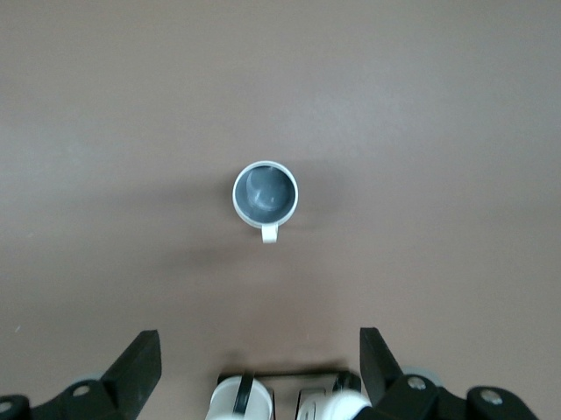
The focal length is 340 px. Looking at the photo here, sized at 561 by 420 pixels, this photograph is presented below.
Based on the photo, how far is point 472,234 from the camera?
0.518m

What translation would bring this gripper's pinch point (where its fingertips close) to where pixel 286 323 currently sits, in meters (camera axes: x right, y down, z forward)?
(0.016, 0.124, 0.392)

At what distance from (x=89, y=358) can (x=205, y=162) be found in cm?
39.9

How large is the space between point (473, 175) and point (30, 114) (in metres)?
0.672

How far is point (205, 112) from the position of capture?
49.8 cm

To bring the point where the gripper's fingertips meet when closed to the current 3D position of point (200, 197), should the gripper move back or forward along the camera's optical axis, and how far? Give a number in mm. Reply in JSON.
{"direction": "forward", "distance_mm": 358}

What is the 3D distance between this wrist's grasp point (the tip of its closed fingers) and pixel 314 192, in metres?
0.367

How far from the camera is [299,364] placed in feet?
1.865

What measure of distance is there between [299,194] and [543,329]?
451mm

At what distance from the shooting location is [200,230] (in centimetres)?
53.2

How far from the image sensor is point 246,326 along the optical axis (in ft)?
1.835

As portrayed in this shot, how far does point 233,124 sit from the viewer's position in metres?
0.500

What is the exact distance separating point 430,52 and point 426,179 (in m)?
0.180

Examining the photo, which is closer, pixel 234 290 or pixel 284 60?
pixel 284 60

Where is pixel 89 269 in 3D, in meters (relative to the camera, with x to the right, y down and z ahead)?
(-0.315, 0.096, 0.550)

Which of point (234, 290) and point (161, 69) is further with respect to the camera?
point (234, 290)

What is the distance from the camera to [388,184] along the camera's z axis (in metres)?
0.509

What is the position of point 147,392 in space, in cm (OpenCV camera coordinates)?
(-5.5, 7.4, 13.7)

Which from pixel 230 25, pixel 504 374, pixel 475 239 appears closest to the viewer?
pixel 230 25

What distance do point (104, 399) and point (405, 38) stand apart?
0.526 metres

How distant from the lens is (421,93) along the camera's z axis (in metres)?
0.483

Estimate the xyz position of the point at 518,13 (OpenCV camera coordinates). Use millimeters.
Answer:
(322, -271, 460)

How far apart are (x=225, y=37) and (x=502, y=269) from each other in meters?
0.546

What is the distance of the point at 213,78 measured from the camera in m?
0.489

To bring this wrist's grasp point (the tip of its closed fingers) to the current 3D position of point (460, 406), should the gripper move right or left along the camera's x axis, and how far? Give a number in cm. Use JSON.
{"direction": "right", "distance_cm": 6.3}

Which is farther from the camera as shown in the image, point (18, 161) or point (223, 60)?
point (18, 161)

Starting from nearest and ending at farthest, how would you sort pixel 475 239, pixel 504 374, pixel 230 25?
pixel 230 25, pixel 475 239, pixel 504 374
